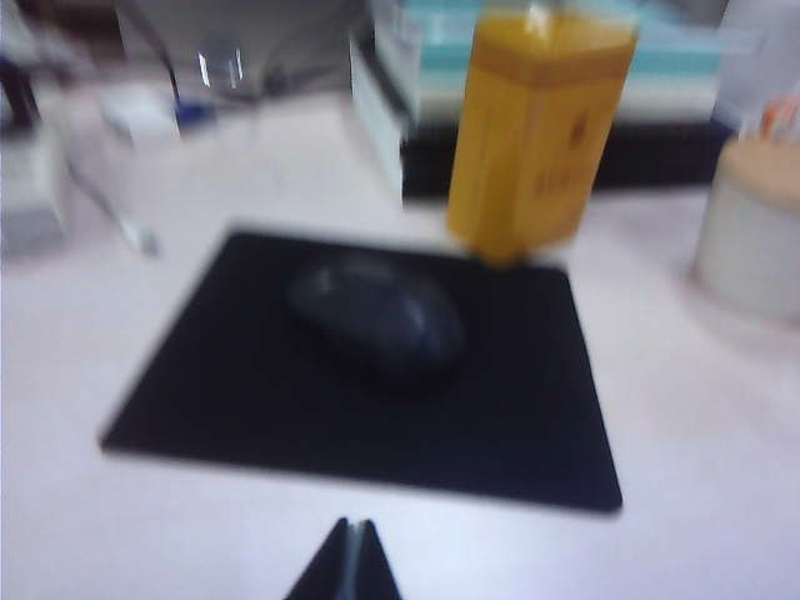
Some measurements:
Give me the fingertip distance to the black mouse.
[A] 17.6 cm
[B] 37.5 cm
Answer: A
